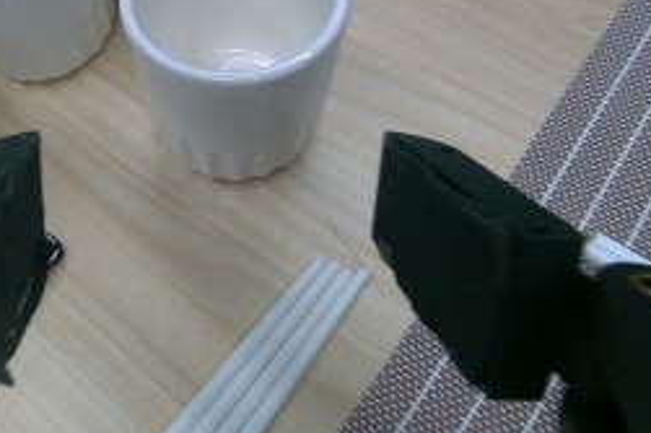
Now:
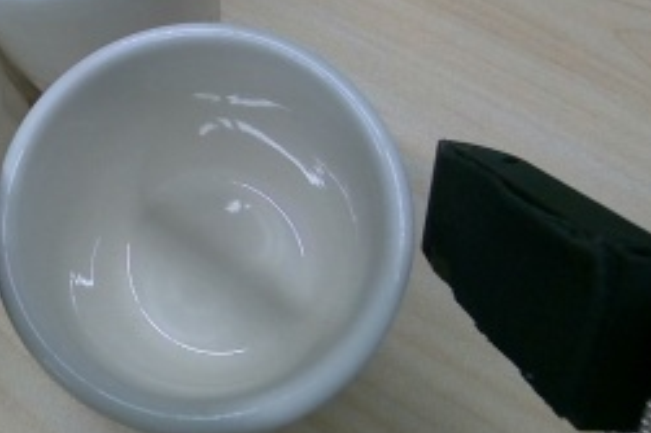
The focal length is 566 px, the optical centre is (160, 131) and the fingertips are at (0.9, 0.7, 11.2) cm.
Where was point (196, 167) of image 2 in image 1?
[234, 22]
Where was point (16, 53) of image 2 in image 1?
out of view
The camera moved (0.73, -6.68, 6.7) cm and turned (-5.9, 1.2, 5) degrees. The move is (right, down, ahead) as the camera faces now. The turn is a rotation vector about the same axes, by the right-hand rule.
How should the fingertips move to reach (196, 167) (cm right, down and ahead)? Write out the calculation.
Same point in image 1: (234, 22)
Lens distortion: small
Corrected for the turn = (234, 22) rotated by (5.9, -1.2, -5) degrees = (211, -45)
Shift in y = -45 - 167 = -212 px
Pixels from centre = -45 - 131 = -176 px
Depth = (focal length * move down - pixels from centre * move ahead) / shift = (566 * (-6.68) - (-176) * 6.7) / (-212) = (-3780.88 - (-1179.2)) / (-212) = -2601.68 / (-212) = 12.3 cm
Right of the camera = (x - centre x) * depth / focal length = (196 - 160) * 12.3 / 566 = 0.8 cm
Down from the camera = (y - centre y) * depth / focal length = (167 - 131) * 12.3 / 566 = 0.8 cm
From the fingertips = (right, down, depth) - fingertips = (0.8, 0.8, 12.3) - (0.9, 0.7, 11.2) = (-0.1, 0.1, 1.1) cm
Between the fingers? maybe
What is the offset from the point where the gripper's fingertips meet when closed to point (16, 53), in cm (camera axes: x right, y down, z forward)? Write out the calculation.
Same point in image 1: out of view, so can't triangulate
Depth by eye ≈ 13.0 cm
Right of the camera = (x - centre x) * depth / focal length = (16 - 160) * 13.0 / 566 = -3.3 cm
Down from the camera = (y - centre y) * depth / focal length = (53 - 131) * 13.0 / 566 = -1.8 cm
From the fingertips = (right, down, depth) - fingertips = (-3.3, -1.8, 13.0) - (0.9, 0.7, 11.2) = (-4.2, -2.5, 1.8) cm
Between the fingers? no
